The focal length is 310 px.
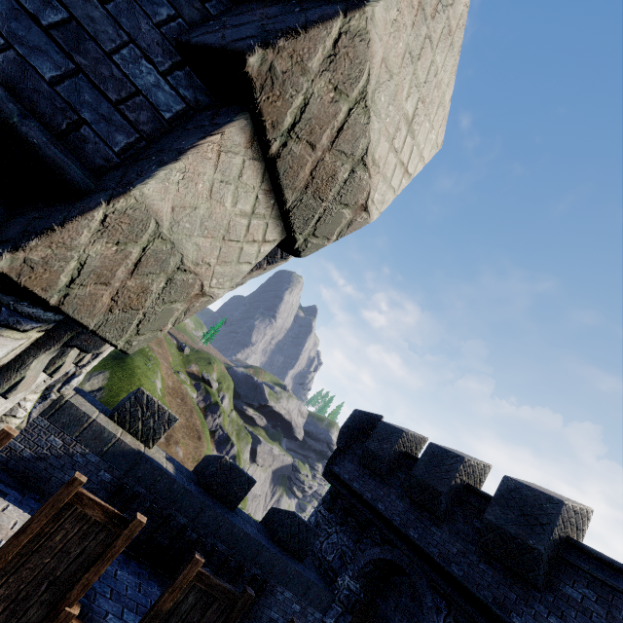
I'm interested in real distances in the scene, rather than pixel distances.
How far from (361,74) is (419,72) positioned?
62cm

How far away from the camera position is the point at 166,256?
165cm

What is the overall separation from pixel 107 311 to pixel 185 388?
5625 cm

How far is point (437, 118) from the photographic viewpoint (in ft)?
8.38

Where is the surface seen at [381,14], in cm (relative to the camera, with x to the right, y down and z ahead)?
(34, -145, 152)

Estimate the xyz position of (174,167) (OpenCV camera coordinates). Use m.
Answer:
(-0.63, -0.66, 1.43)

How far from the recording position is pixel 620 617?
5508mm

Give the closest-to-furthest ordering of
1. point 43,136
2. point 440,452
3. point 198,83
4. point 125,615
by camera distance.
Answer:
point 43,136
point 198,83
point 125,615
point 440,452

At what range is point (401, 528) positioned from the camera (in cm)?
926

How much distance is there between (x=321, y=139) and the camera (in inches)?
71.6

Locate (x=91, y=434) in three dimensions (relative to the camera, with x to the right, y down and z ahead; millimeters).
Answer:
(-4974, 2790, 7059)

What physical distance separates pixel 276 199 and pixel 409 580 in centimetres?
1214

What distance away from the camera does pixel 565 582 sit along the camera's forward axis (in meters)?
6.27

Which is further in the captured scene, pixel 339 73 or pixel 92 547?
pixel 92 547

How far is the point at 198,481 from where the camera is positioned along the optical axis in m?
8.73

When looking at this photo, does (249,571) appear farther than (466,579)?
Yes

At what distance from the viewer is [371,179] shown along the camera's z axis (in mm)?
2225

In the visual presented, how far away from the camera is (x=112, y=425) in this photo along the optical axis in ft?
24.7

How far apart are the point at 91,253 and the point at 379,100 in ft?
5.77

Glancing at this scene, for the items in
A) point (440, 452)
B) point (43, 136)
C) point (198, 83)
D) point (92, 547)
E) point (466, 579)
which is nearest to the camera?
point (43, 136)

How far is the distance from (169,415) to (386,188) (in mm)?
8211

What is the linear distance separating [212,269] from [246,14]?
1340mm
